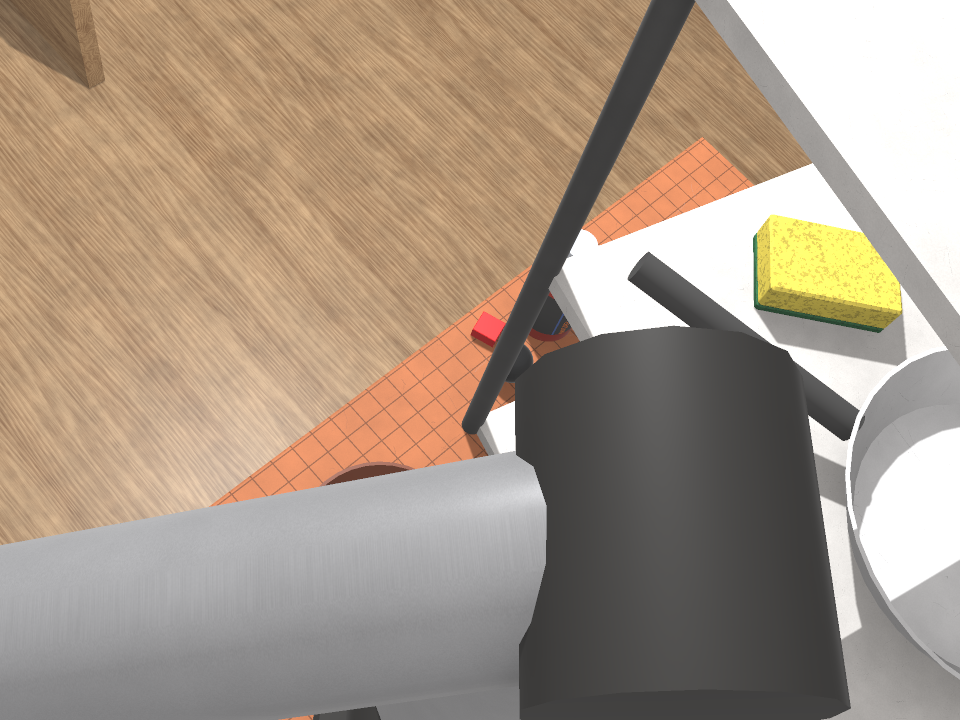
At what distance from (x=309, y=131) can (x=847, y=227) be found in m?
1.50

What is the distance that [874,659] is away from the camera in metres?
0.64

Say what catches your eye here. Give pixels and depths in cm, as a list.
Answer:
- block (488, 329): 100.7 cm

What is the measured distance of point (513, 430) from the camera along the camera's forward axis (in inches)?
37.95

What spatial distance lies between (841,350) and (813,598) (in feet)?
1.51

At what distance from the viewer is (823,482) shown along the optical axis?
68.5 centimetres

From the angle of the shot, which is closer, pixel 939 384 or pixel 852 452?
pixel 852 452

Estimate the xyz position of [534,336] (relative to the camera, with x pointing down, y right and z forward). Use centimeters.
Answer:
(-2.3, 5.3, 102.5)

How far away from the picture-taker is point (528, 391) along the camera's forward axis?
351 mm

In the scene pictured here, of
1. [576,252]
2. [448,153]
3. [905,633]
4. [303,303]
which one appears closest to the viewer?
[905,633]

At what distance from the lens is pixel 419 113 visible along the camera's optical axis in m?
2.17

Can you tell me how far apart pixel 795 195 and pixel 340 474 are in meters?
0.43

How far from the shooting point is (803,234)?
28.78 inches

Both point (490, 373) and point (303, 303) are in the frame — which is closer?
point (490, 373)

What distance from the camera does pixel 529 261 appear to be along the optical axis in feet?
6.79

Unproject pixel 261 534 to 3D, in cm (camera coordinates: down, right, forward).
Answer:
(5.8, -7.2, 34.8)

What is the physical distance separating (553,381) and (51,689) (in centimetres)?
19.6

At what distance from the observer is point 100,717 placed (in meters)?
0.35
